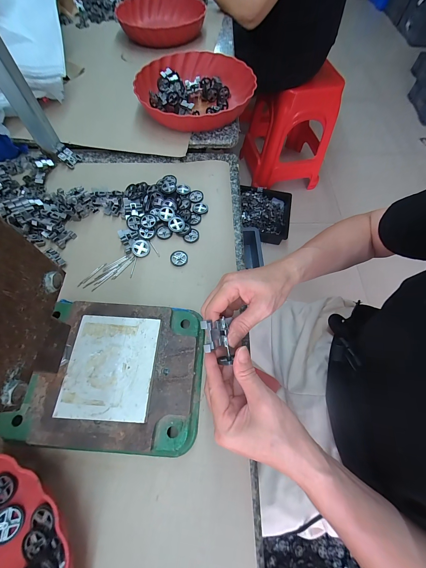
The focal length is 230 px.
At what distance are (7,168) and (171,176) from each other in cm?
31.2

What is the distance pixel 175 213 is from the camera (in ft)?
1.334

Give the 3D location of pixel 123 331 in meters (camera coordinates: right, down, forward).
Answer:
(-0.104, 0.055, 0.275)

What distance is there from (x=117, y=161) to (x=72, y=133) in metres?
0.313

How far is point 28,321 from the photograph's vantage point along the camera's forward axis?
0.116 meters

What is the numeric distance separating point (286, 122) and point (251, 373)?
119.4 cm

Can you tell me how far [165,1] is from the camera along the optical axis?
0.652m

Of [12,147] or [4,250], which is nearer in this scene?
[4,250]

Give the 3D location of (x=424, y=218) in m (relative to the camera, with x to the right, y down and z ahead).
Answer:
(0.262, -0.081, 0.290)

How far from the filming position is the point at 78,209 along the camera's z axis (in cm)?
38.9

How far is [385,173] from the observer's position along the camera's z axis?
1.478 m

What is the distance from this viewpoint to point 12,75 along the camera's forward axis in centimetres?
34.2

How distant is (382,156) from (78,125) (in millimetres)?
1739

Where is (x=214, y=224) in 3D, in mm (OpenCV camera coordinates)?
(3, -102, 402)

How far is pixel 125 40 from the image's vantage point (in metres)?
0.628

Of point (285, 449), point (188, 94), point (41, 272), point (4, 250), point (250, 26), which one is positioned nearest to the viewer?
point (4, 250)

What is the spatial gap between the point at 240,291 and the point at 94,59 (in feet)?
2.363

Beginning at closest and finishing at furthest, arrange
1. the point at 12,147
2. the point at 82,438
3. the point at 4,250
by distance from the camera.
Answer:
the point at 4,250, the point at 82,438, the point at 12,147

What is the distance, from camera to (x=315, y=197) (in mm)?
1421

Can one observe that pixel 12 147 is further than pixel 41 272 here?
Yes

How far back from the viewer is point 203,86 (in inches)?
19.60

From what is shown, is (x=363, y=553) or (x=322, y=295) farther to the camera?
(x=322, y=295)

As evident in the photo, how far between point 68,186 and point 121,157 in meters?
0.117
